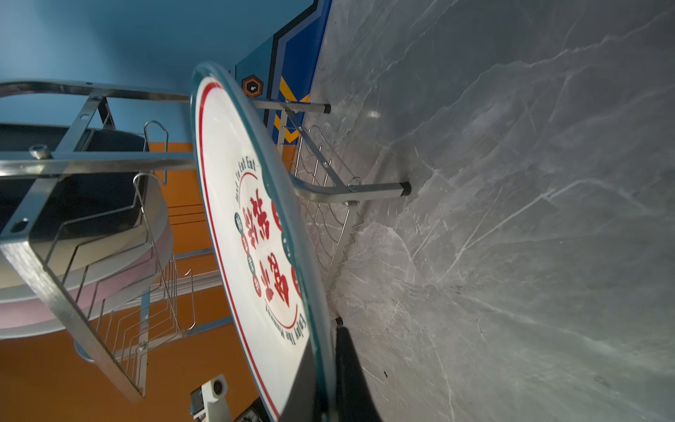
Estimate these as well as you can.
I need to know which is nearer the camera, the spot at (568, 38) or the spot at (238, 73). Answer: The spot at (568, 38).
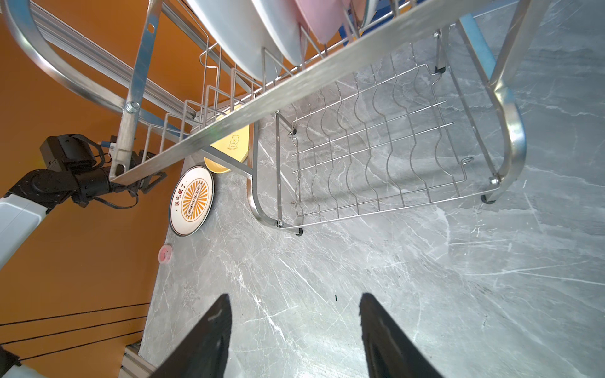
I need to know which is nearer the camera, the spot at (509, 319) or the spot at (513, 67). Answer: The spot at (513, 67).
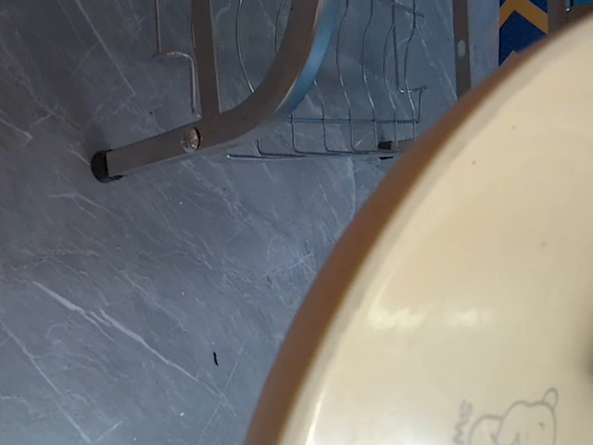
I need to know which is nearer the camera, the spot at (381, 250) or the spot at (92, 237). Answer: The spot at (381, 250).
